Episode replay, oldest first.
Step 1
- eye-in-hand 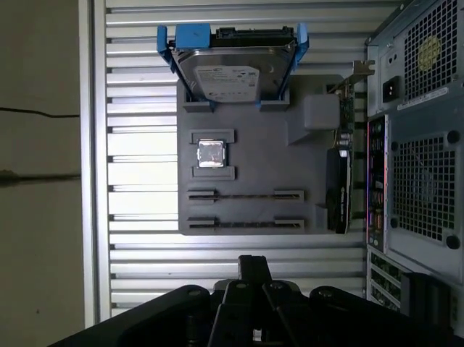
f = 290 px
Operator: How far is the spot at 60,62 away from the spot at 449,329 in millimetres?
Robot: about 1427 millimetres
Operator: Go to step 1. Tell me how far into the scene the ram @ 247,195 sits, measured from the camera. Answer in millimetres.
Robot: about 369 millimetres
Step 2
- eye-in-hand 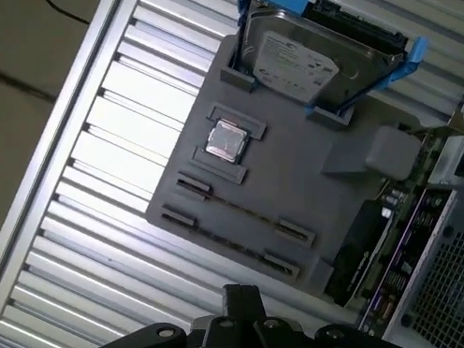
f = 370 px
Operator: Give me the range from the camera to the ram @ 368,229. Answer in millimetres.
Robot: about 308 millimetres
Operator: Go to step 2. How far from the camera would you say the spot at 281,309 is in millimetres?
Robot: about 376 millimetres
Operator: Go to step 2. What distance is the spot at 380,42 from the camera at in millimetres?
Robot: about 227 millimetres
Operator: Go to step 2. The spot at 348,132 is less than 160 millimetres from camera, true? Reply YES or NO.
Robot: NO
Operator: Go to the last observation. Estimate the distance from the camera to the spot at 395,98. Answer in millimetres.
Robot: about 383 millimetres
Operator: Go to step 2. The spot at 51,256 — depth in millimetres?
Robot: about 372 millimetres
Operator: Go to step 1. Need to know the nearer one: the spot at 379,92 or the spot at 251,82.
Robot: the spot at 251,82
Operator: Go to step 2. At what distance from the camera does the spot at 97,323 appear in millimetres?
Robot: about 372 millimetres
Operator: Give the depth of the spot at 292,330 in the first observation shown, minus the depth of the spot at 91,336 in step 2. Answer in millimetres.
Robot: -292 millimetres
